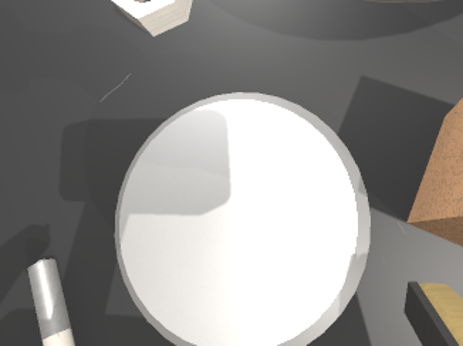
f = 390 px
Lining the jaws up with the battery requires a translation of 2.5 inches to the left and 2.2 inches down.
Lining the jaws up with the point at x=263, y=132 requires a translation of 0.7 inches to the right and 0.8 inches up.
The Euclidean distance from the gripper fingertips to the can is 1.5 inches.
